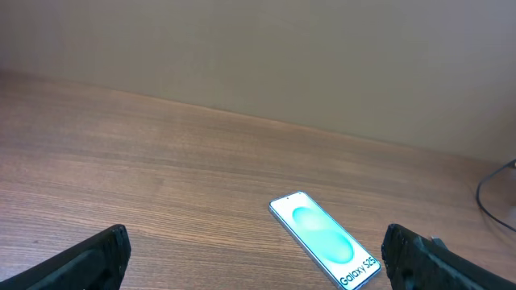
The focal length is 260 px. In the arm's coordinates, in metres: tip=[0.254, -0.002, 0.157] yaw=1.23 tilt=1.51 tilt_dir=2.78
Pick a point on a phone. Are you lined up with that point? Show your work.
Phone: at (327, 240)
Spot straight below the gripper: below the image
Gap right in the image ≈ 0.129 m
Gap up in the image ≈ 0.161 m
Image right, in the arm's axes = (cos(yaw), sin(yaw)) = (cos(1.23), sin(1.23)) = (0.334, 0.942)
Image up, in the arm's axes = (-sin(yaw), cos(yaw)) = (-0.942, 0.334)
Move = gap right · image right + gap up · image up = 0.129 · (0.334, 0.942) + 0.161 · (-0.942, 0.334) = (-0.109, 0.175) m
Goal = tip + move = (0.254, -0.002) + (-0.109, 0.175) = (0.145, 0.173) m
Distance to move = √((-0.109)² + 0.175²) = 0.206 m
Lined up (within 0.02 m)? 0.206 ≥ 0.02, so no
